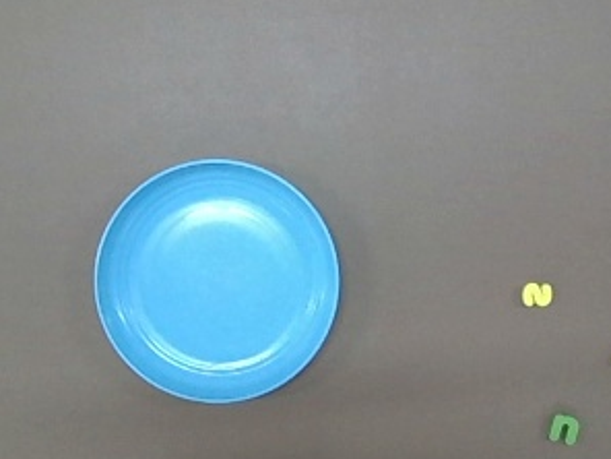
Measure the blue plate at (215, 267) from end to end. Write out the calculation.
True size ≈ 19.7 cm
Edge pixels: (95, 281), (339, 281)
Size in the image = 339 - 95 = 244 px
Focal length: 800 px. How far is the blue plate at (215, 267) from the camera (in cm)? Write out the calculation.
Depth = focal length × true size / size in the image = 800 × 19.7 / 244 = 64.6 cm
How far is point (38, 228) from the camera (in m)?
0.665
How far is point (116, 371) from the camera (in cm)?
67.3
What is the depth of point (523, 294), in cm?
68.0
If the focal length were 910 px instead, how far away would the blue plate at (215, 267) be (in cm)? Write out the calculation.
Depth = focal length × true size / size in the image = 910 × 19.7 / 244 = 73.5 cm
